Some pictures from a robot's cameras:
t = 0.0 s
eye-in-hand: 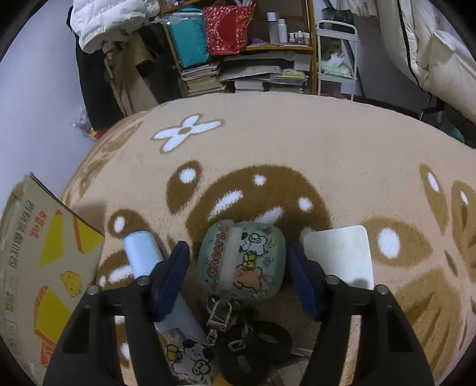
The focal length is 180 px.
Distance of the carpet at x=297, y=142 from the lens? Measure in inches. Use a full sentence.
The carpet at x=297, y=142 lies at roughly 7.5 in from the camera.
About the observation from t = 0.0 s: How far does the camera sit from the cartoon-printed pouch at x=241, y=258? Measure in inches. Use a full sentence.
The camera's distance to the cartoon-printed pouch at x=241, y=258 comes out to 4.1 in.
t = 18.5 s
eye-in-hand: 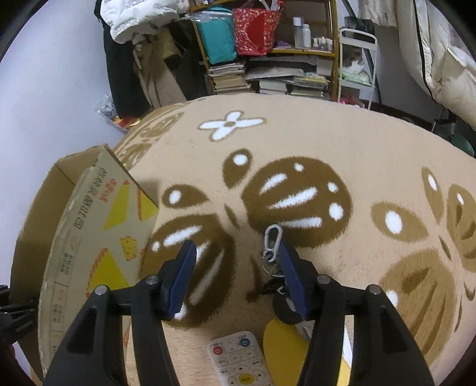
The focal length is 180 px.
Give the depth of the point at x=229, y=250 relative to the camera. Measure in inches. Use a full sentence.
From the lens, the point at x=229, y=250 is about 6.7 in away.
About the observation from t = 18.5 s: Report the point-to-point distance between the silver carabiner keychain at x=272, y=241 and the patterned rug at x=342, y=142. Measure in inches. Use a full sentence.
The 3D distance between the silver carabiner keychain at x=272, y=241 and the patterned rug at x=342, y=142 comes to 6.9 in.
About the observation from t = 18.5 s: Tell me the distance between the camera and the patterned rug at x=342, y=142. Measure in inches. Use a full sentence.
The camera's distance to the patterned rug at x=342, y=142 comes out to 8.8 in.
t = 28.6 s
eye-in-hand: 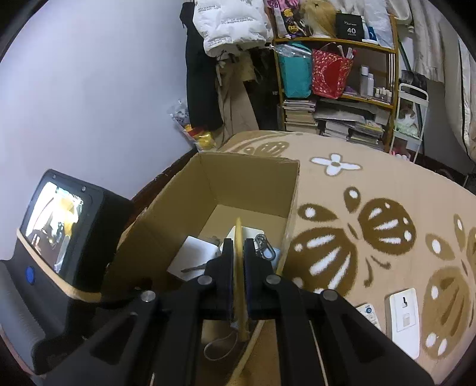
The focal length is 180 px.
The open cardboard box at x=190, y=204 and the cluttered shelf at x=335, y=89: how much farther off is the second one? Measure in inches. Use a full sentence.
Along the optical axis, the cluttered shelf at x=335, y=89 lies beyond the open cardboard box at x=190, y=204 by 18.1 in.
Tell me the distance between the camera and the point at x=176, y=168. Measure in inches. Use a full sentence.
The point at x=176, y=168 has a depth from the camera of 48.5 in.
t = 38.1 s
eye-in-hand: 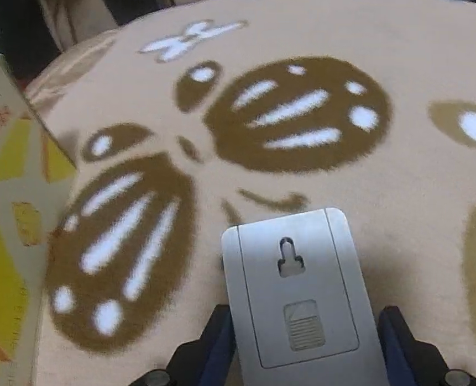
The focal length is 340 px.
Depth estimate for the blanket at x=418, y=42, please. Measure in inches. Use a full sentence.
The blanket at x=418, y=42 sits 9.5 in from the camera.
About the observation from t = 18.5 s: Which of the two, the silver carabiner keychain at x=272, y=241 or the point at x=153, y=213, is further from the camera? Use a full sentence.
Of the silver carabiner keychain at x=272, y=241 and the point at x=153, y=213, the more remote from the camera is the point at x=153, y=213.
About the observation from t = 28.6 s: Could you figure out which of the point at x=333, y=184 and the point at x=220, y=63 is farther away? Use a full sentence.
Between the point at x=333, y=184 and the point at x=220, y=63, the more distant from the lens is the point at x=220, y=63.
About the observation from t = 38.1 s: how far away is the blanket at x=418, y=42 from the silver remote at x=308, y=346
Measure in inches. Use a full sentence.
Measured point to point, the silver remote at x=308, y=346 and the blanket at x=418, y=42 are 10.3 in apart.
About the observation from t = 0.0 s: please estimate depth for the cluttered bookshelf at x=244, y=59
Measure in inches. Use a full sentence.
The picture puts the cluttered bookshelf at x=244, y=59 at a depth of 29.2 in.
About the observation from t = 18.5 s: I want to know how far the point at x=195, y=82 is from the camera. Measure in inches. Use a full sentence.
Seen from the camera, the point at x=195, y=82 lies at a depth of 35.8 in.
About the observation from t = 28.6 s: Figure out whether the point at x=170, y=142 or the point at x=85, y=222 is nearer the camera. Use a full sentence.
The point at x=85, y=222 and the point at x=170, y=142 differ in depth, and the closer of them is the point at x=85, y=222.
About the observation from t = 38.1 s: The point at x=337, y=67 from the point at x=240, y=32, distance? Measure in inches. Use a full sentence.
Measured point to point, the point at x=337, y=67 and the point at x=240, y=32 are 4.5 in apart.
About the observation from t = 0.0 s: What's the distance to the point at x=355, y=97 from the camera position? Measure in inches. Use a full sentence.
The point at x=355, y=97 appears at a camera distance of 35.4 in.
